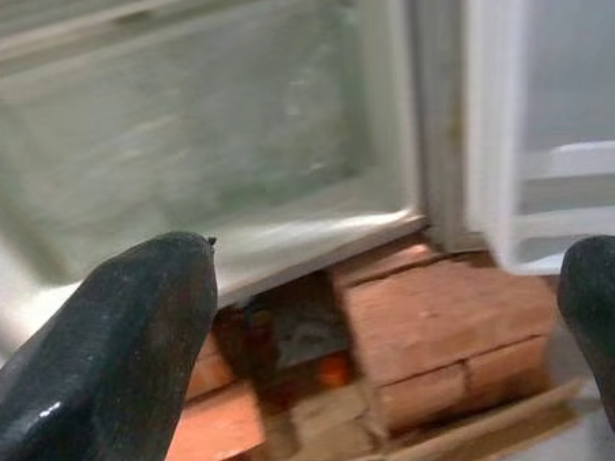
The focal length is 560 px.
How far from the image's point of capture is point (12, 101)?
0.481m

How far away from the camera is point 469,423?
608mm

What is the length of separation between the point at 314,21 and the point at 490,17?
0.696 ft

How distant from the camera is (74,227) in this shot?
578mm

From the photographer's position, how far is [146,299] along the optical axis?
0.073 m

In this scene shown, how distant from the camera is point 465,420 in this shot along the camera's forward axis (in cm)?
64.0

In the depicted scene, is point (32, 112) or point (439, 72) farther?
point (32, 112)

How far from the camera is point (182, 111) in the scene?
0.537m

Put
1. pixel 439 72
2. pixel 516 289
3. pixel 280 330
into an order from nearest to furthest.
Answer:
1. pixel 439 72
2. pixel 516 289
3. pixel 280 330

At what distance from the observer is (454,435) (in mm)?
595

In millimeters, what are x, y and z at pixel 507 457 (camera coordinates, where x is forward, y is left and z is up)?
(642, -239, -272)

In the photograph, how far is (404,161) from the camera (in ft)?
1.818

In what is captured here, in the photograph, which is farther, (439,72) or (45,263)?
(45,263)

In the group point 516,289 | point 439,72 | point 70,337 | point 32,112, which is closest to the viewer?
point 70,337

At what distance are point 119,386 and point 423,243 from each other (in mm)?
571

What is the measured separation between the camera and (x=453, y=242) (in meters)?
0.558

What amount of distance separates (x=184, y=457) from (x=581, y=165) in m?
0.525

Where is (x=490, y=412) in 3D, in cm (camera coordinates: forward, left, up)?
(62.6, -21.2, -21.1)

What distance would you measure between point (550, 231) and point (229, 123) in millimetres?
320

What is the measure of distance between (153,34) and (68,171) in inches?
6.11

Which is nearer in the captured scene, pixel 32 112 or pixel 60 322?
pixel 60 322

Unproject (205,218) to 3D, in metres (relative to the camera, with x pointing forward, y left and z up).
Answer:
(0.627, 0.112, 0.013)

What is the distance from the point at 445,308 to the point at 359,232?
4.72 inches
